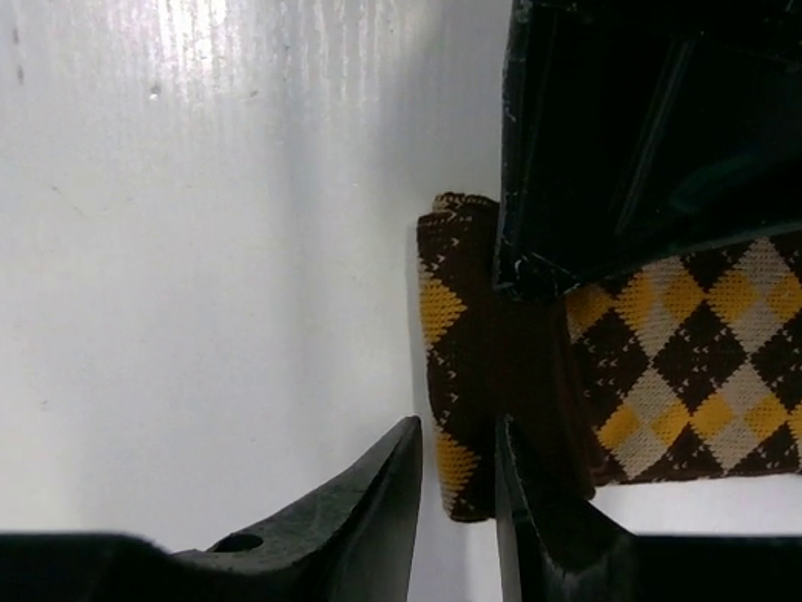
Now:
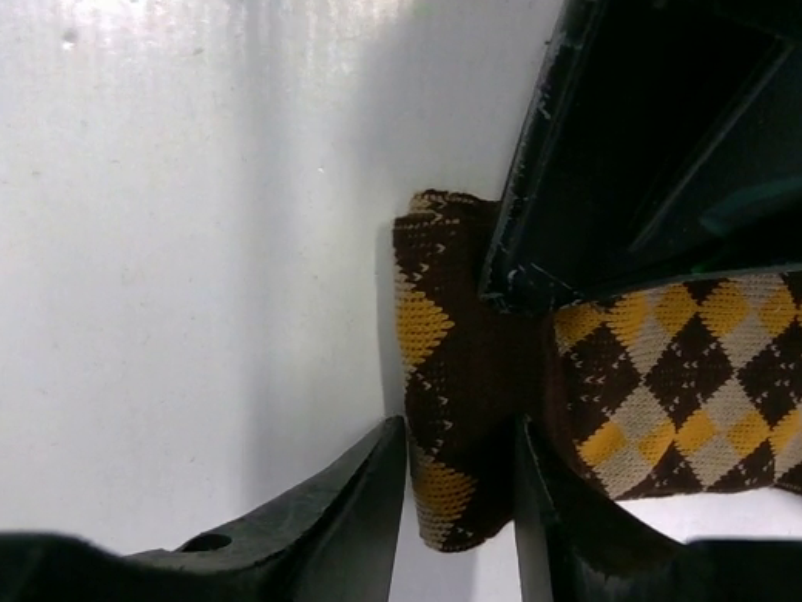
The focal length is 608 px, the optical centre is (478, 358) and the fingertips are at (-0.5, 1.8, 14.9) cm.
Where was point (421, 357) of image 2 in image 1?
[437, 336]
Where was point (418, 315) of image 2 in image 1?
[435, 300]
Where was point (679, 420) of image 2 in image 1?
[693, 403]
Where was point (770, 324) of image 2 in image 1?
[779, 310]
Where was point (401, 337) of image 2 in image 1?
[423, 320]
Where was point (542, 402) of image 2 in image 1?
[553, 384]
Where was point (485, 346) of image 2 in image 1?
[497, 329]
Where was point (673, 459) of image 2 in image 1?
[690, 441]
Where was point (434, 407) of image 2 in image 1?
[444, 381]
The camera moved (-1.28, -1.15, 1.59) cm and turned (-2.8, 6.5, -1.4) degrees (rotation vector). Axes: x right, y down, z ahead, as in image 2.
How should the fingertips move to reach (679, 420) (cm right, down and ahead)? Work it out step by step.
Same point in image 1: (693, 403)
Lens distortion: small
With the camera's turn undone = (693, 403) rotated by (2.8, -6.5, 1.4) degrees = (617, 376)
Shift in x = 617 - 679 = -62 px
Pixels from centre = 617 - 478 = 139 px
Depth = (focal length * move right - pixels from centre * move ahead) / shift = (608 * (-1.28) - 139 * 1.59) / (-62) = (-778.24 - 221.01) / (-62) = -999.25 / (-62) = 16.1 cm
Right of the camera = (x - centre x) * depth / focal length = (679 - 478) * 16.1 / 608 = 5.3 cm
Down from the camera = (y - centre y) * depth / focal length = (420 - 358) * 16.1 / 608 = 1.6 cm
Offset = (right, down, depth) - fingertips = (5.3, 1.6, 16.1) - (-0.5, 1.8, 14.9) = (5.8, -0.2, 1.2) cm
Would the fingertips close on that exact spot? no
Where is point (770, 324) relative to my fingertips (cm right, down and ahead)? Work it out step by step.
Same point in image 1: (779, 310)
Lens distortion: small
With the camera's turn undone = (779, 310) rotated by (2.8, -6.5, 1.4) degrees = (700, 289)
Shift in x = 700 - 770 = -70 px
Pixels from centre = 700 - 478 = 222 px
Depth = (focal length * move right - pixels from centre * move ahead) / shift = (608 * (-1.28) - 222 * 1.59) / (-70) = (-778.24 - 352.98) / (-70) = -1131.22 / (-70) = 16.2 cm
Right of the camera = (x - centre x) * depth / focal length = (770 - 478) * 16.2 / 608 = 7.8 cm
Down from the camera = (y - centre y) * depth / focal length = (324 - 358) * 16.2 / 608 = -0.9 cm
Offset = (right, down, depth) - fingertips = (7.8, -0.9, 16.2) - (-0.5, 1.8, 14.9) = (8.3, -2.7, 1.3) cm
Would the fingertips close on that exact spot? no
